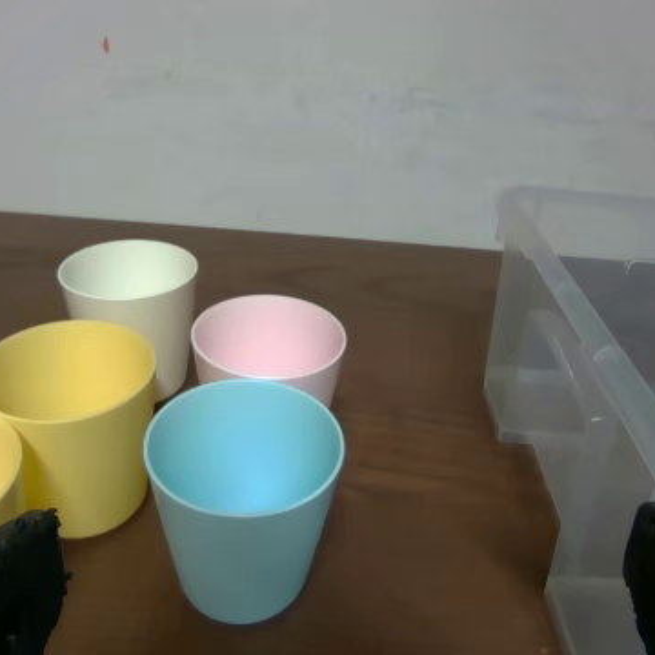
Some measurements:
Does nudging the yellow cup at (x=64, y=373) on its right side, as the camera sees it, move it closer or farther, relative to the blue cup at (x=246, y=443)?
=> farther
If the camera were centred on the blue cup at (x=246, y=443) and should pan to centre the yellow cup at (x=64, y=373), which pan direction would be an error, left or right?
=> right
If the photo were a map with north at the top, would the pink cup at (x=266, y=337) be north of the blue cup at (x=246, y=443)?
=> yes
